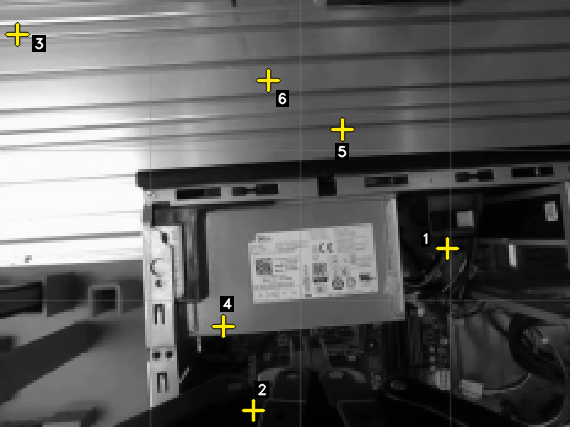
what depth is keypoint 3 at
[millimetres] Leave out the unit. 381
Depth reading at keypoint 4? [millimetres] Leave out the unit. 213
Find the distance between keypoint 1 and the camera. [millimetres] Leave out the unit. 346
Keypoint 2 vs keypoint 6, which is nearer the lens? keypoint 2
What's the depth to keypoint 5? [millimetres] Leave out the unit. 383
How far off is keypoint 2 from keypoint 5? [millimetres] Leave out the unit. 329
